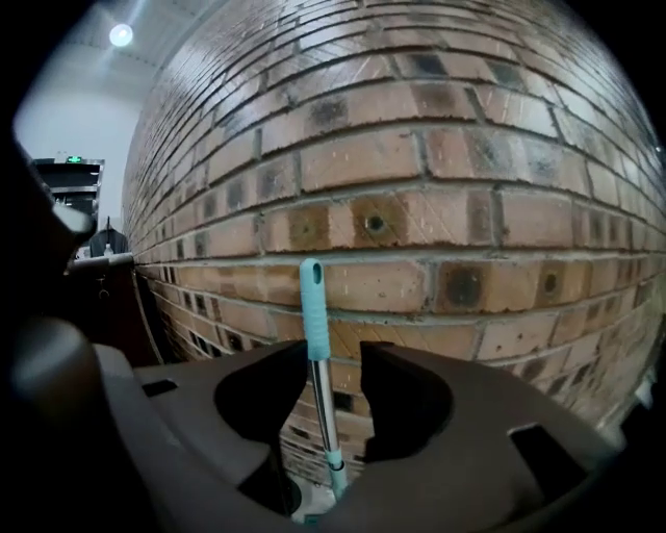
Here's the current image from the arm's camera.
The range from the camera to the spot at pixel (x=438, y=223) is 0.116 metres.
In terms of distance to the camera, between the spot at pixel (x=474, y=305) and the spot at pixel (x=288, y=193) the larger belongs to the spot at pixel (x=288, y=193).
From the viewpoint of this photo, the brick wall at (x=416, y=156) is 0.111 metres away.
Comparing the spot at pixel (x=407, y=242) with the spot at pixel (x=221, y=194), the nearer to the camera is the spot at pixel (x=407, y=242).
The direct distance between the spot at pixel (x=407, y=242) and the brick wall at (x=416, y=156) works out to 0.076 metres.
